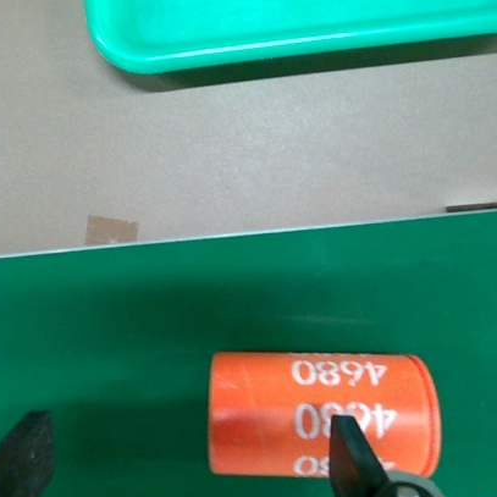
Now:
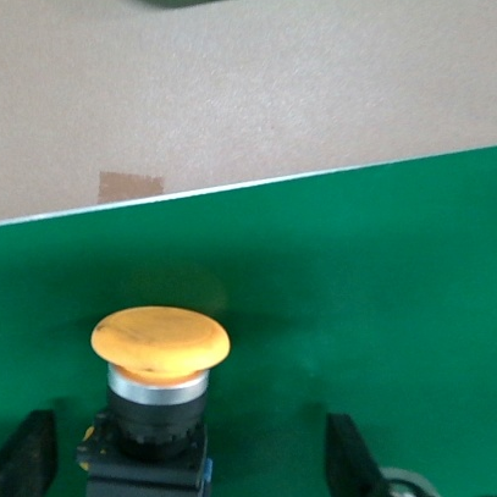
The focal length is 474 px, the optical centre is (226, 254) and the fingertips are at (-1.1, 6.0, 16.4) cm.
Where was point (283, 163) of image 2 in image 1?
[234, 216]
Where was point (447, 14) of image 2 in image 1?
[370, 107]
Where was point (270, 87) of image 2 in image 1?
[226, 156]
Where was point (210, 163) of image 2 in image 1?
[176, 213]
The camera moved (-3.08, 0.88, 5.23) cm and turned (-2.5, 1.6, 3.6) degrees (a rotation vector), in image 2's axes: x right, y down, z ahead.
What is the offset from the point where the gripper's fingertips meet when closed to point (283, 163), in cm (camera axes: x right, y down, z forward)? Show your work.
Match in image 1: (234, 216)
Lens distortion: small
Without the rotation = (234, 216) rotated by (2.5, -1.6, -3.6) degrees = (218, 195)
Disparity in x = 218 - 283 = -65 px
Pixels from centre = 218 - 226 = -8 px
Depth = (focal length * move right - pixels from centre * move ahead) / disparity = (474 * (-3.08) - (-8) * 5.23) / (-65) = (-1459.92 - (-41.84)) / (-65) = -1418.08 / (-65) = 21.8 cm
Right of the camera = (x - centre x) * depth / focal length = (283 - 226) * 21.8 / 474 = 2.6 cm
Down from the camera = (y - centre y) * depth / focal length = (163 - 254) * 21.8 / 474 = -4.2 cm
Offset = (right, down, depth) - fingertips = (2.6, -4.2, 21.8) - (-1.1, 6.0, 16.4) = (3.7, -10.2, 5.4) cm
If I closed now, would that point be between the fingertips? no
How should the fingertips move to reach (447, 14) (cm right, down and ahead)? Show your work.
Match in image 1: (370, 107)
Lens distortion: small
Without the rotation = (370, 107) rotated by (2.5, -1.6, -3.6) degrees = (348, 77)
Disparity in x = 348 - 447 = -99 px
Pixels from centre = 348 - 226 = 122 px
Depth = (focal length * move right - pixels from centre * move ahead) / disparity = (474 * (-3.08) - 122 * 5.23) / (-99) = (-1459.92 - 638.06) / (-99) = -2097.98 / (-99) = 21.2 cm
Right of the camera ~ 10.0 cm
Down from the camera ~ -10.9 cm
Offset = (right, down, depth) - fingertips = (10.0, -10.9, 21.2) - (-1.1, 6.0, 16.4) = (11.1, -16.9, 4.8) cm
If I closed now, would that point be between the fingertips? no
